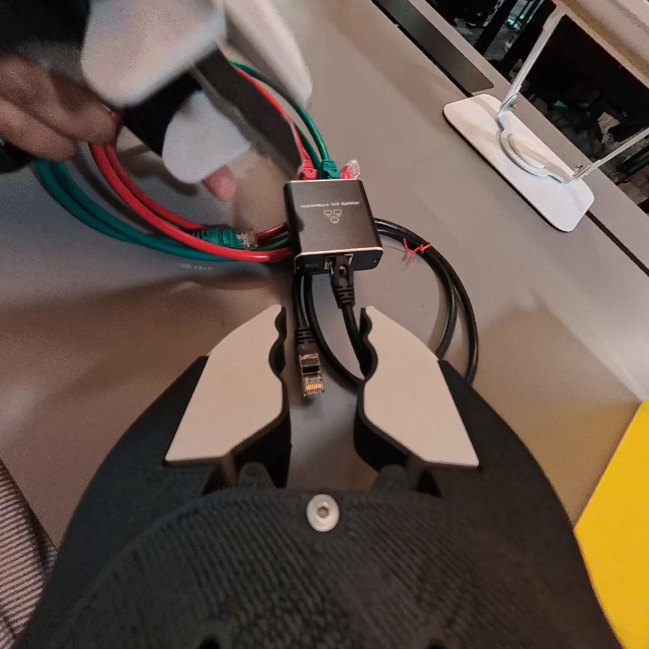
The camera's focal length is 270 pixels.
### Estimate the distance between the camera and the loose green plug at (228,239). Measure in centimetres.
Approximately 16.6 cm.

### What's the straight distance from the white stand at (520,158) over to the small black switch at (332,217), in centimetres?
Approximately 35.3 cm.

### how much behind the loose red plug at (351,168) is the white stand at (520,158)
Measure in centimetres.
Approximately 14.0 cm.

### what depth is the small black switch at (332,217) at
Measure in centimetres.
Approximately 16.3 cm.

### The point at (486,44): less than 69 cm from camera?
Nope.

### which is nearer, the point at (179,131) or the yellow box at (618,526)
The point at (179,131).

